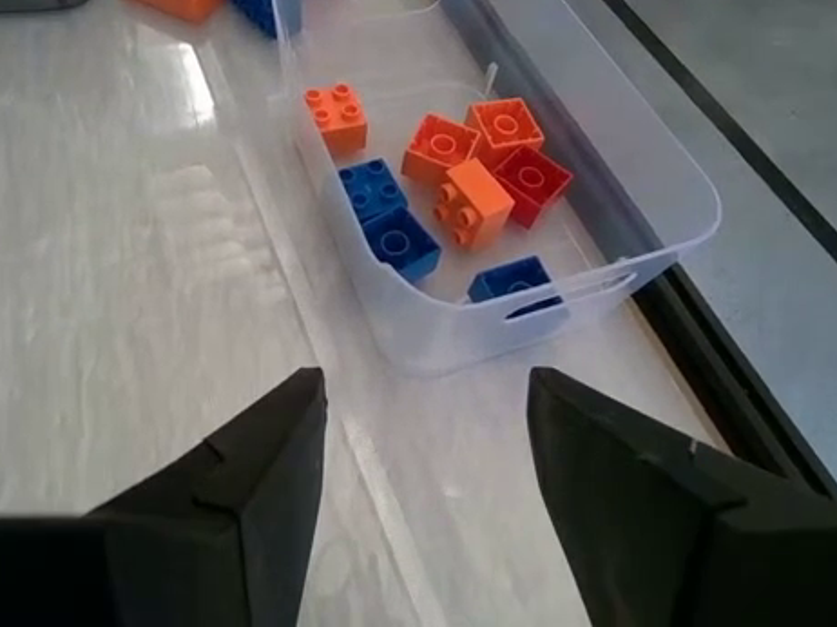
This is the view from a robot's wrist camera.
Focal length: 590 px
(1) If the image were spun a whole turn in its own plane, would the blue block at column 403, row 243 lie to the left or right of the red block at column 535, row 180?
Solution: Left
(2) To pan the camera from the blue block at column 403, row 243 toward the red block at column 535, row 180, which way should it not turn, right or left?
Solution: Left
